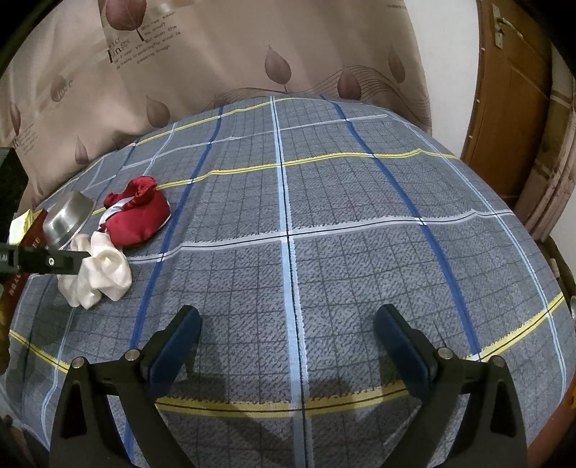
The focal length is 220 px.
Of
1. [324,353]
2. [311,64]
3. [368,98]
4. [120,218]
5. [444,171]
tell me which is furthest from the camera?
[368,98]

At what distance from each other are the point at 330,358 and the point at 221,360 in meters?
0.054

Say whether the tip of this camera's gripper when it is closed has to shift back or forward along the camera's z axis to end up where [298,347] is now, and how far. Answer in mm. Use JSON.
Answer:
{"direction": "back", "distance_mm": 29}

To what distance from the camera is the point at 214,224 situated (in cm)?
16.6

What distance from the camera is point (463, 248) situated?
0.121 meters

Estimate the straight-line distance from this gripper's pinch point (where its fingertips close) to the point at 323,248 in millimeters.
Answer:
42

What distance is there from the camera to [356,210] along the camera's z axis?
15.6 cm

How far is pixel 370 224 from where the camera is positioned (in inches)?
5.71

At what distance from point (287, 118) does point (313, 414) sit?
0.343 meters

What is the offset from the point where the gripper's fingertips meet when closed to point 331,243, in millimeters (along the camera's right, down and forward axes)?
(27, -37, 10)

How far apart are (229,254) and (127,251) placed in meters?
0.102

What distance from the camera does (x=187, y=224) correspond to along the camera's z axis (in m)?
0.171

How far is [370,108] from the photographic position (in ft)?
0.957

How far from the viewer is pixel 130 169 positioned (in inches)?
11.31

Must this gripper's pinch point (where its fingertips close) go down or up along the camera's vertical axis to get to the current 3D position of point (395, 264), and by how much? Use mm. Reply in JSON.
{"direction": "up", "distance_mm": 25}

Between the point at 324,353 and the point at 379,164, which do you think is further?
the point at 379,164

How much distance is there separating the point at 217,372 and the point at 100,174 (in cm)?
45.3

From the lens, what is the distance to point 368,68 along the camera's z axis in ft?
1.083

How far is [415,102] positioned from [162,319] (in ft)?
1.625

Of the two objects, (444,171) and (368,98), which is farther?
(368,98)

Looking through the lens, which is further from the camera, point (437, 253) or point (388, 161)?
point (388, 161)

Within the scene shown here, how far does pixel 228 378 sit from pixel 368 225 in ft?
0.415

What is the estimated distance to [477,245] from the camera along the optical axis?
0.121 meters

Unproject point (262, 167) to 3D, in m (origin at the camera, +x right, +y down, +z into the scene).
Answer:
(-0.024, -0.079, 0.217)

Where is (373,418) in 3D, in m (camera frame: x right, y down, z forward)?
(0.039, 0.079, 0.072)

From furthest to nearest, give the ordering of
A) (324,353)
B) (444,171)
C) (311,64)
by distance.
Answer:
1. (311,64)
2. (444,171)
3. (324,353)

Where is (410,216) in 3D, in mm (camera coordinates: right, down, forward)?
(92, -21, 146)
